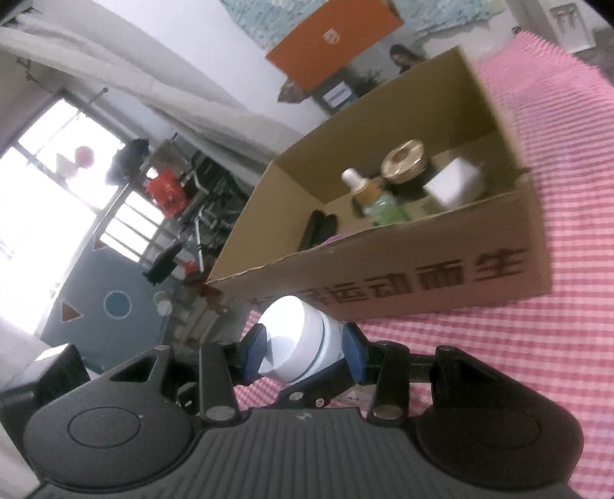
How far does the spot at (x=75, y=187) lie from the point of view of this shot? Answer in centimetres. The camera is 179.5 centimetres from the spot at (x=75, y=187).
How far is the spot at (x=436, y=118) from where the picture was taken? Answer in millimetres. 266 millimetres.
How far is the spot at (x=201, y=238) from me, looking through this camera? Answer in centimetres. Looks like 156.2 centimetres.
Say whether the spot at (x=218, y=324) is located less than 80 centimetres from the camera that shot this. No.
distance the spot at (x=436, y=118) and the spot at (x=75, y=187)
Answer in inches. Somewhere around 104.0 inches.
